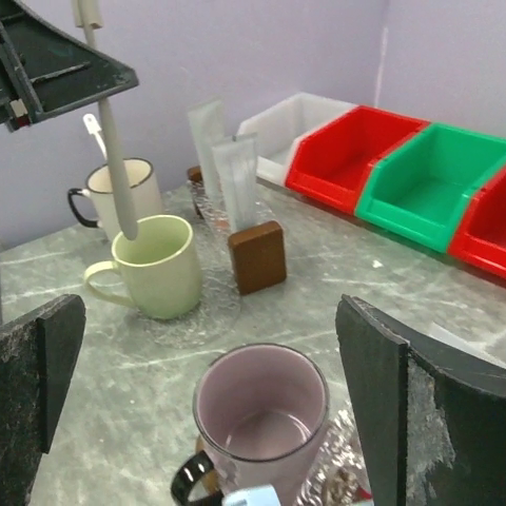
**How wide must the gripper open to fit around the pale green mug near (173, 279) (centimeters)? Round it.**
12 centimeters

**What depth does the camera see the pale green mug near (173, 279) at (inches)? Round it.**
19 inches

